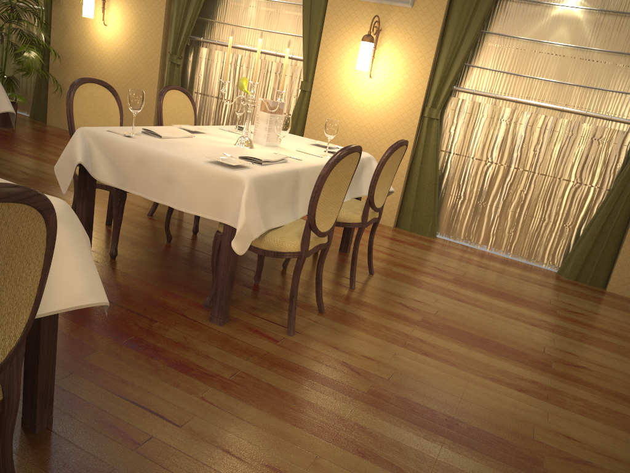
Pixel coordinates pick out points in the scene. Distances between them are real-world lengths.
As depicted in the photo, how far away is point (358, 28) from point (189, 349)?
11.8ft

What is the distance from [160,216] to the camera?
4.10 meters

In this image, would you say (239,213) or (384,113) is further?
(384,113)

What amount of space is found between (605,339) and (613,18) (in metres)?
2.55

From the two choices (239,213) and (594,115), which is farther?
(594,115)

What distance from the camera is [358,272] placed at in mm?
3744

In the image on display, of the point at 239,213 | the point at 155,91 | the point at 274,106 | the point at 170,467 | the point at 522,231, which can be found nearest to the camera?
the point at 170,467

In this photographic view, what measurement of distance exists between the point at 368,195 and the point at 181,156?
1203mm

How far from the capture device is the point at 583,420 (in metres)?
2.44

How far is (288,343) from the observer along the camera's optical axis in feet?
8.51

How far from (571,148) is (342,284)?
2.45 meters

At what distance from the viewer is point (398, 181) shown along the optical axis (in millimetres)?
5019

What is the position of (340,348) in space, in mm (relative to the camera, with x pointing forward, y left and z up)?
(2653, -124, -543)

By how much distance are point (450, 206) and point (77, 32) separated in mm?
4663

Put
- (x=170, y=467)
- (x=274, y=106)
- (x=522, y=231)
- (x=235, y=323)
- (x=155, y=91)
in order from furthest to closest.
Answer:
(x=155, y=91), (x=522, y=231), (x=274, y=106), (x=235, y=323), (x=170, y=467)

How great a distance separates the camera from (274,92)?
5.58 meters

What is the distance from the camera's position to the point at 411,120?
4860 millimetres

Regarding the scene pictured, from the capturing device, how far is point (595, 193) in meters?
4.52

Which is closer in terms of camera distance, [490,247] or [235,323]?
[235,323]

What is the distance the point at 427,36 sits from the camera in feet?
15.3

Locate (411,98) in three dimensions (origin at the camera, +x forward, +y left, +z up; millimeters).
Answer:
(4827, -857, 1216)

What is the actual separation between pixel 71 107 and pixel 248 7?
9.87 ft

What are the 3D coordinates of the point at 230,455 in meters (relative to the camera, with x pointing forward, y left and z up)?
(1.80, 0.28, -0.72)
